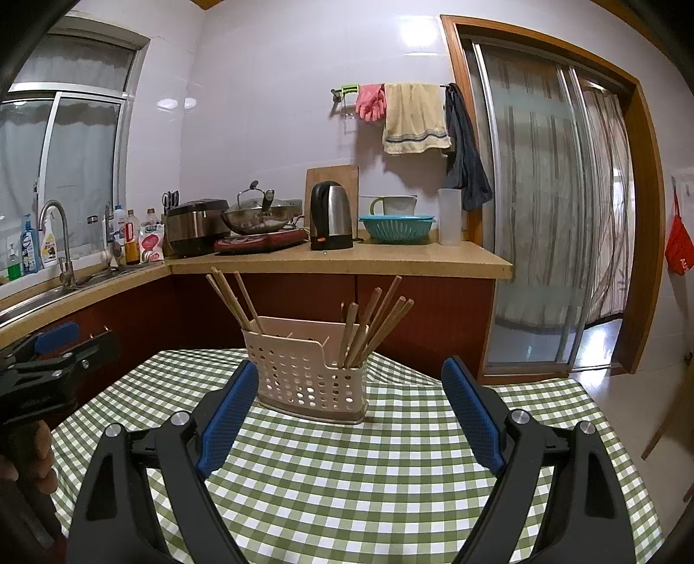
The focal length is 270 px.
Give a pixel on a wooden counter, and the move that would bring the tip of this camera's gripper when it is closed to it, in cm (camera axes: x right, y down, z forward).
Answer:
(338,260), offset (-2.7, -11.8, 55.7)

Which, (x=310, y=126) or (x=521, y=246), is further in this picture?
(x=521, y=246)

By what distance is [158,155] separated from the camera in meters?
1.184

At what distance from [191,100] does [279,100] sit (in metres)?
0.763

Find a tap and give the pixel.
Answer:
(67, 270)

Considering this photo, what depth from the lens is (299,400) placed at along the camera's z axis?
0.385 m

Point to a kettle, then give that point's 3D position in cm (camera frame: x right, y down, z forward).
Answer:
[331,216], at (-5.7, -24.6, 83.5)

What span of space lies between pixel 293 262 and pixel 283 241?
26.5 centimetres

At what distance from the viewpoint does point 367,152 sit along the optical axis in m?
1.118

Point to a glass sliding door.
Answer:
(542,217)

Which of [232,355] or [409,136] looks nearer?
[232,355]

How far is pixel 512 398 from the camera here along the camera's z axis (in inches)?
15.06

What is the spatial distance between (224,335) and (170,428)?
2.983ft

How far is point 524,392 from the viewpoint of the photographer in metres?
0.392

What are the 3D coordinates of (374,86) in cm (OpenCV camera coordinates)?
(11.6, -92.0, 92.5)

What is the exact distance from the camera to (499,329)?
1.428 m

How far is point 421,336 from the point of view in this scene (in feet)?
2.323

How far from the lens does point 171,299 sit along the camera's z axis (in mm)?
876

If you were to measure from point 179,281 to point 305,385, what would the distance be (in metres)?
0.790

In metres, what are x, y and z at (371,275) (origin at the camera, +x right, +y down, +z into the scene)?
(0.060, -0.044, 0.690)

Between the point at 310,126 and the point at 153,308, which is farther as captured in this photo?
the point at 310,126
